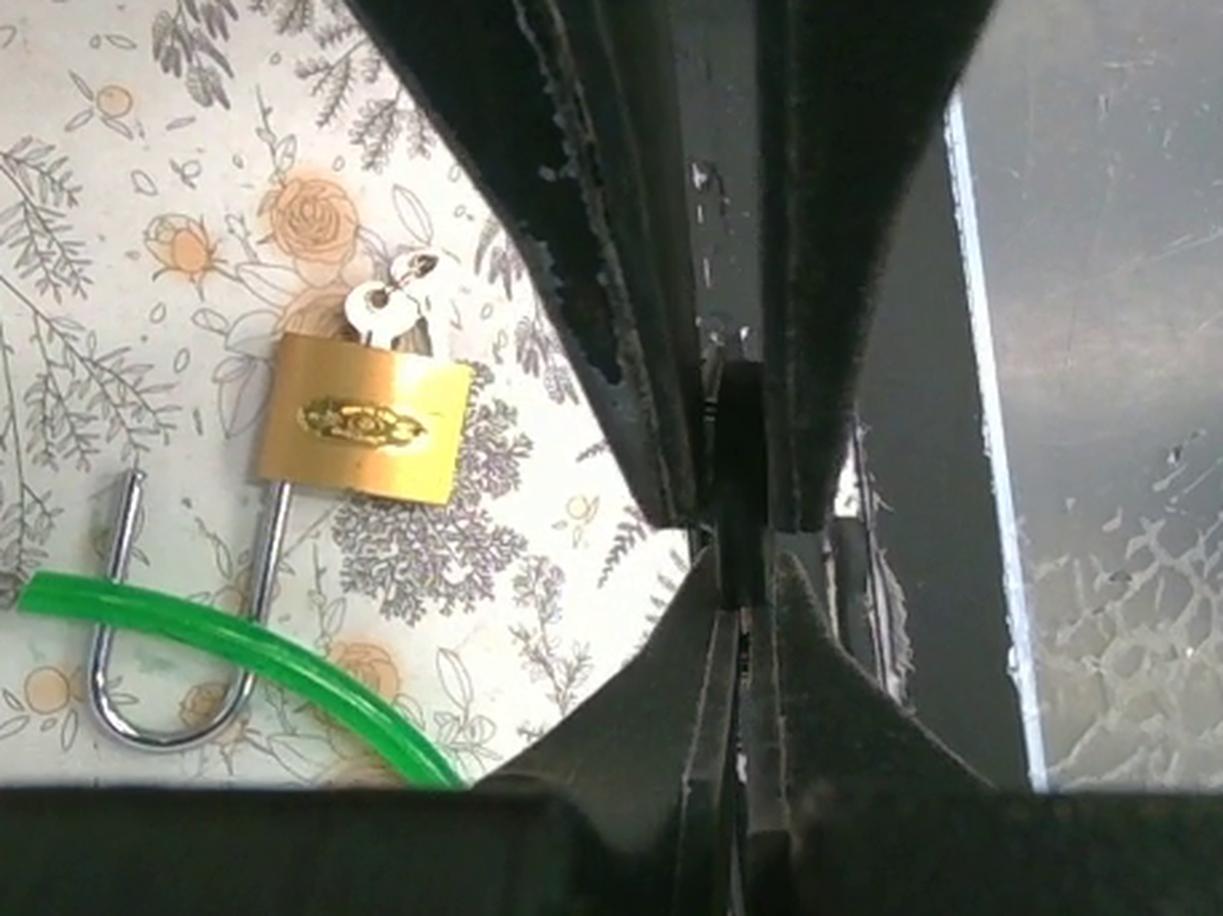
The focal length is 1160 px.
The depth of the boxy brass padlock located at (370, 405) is 13.7 inches.
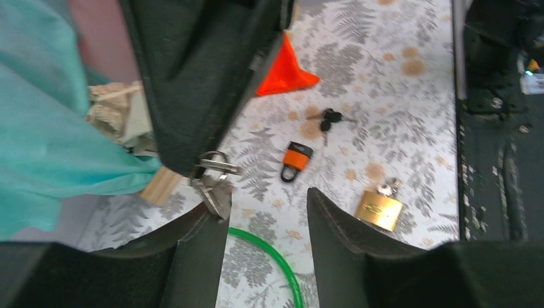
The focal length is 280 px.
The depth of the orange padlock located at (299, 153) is 19.1 inches.
